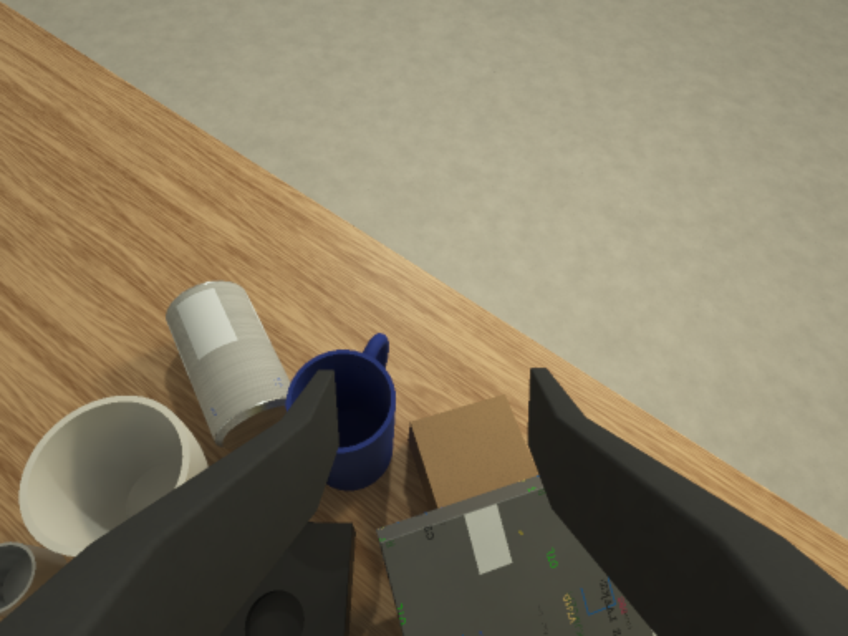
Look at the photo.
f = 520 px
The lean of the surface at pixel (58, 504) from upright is 5°.
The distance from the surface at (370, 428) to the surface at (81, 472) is 0.20 m.
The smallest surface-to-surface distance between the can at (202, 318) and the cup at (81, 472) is 0.01 m.
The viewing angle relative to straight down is 30°.
